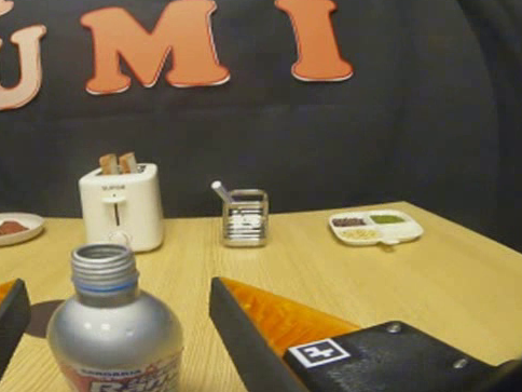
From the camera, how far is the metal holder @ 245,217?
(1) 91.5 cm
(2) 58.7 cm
(2) 58.7 cm

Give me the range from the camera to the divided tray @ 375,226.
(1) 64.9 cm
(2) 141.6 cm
(1) 64.9 cm

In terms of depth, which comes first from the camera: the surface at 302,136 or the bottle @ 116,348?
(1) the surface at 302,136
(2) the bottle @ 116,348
(2) the bottle @ 116,348

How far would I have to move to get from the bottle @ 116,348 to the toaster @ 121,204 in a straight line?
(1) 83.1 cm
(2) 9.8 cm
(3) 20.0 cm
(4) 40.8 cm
(4) 40.8 cm

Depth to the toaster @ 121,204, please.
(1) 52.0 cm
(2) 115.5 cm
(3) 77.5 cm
(1) 52.0 cm

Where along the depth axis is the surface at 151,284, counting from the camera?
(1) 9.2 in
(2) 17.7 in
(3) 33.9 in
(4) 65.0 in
(2) 17.7 in

